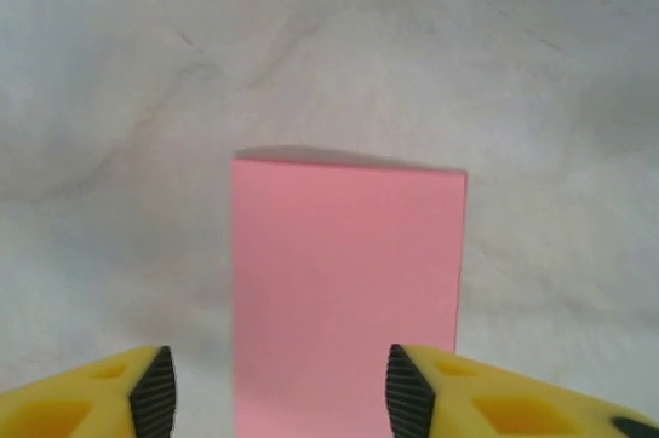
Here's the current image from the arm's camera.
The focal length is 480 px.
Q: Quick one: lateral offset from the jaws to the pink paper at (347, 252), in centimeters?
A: 2.6 centimeters right
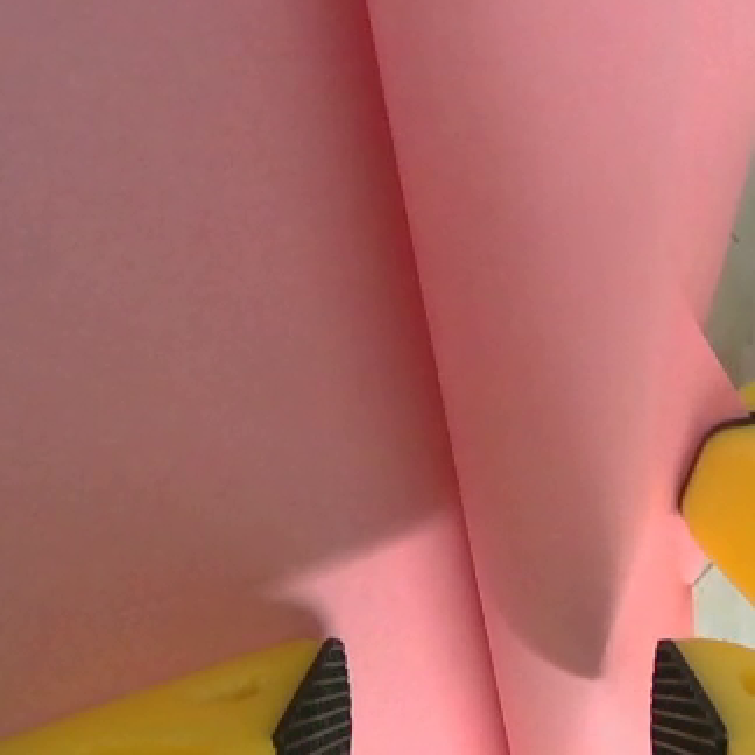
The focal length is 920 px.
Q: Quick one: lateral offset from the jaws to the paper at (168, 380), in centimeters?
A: 2.5 centimeters left
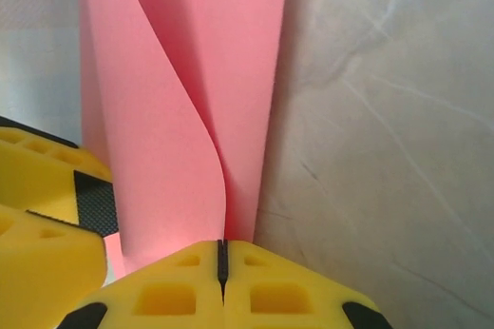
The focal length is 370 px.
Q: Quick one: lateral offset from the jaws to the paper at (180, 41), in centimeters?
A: 1.1 centimeters left
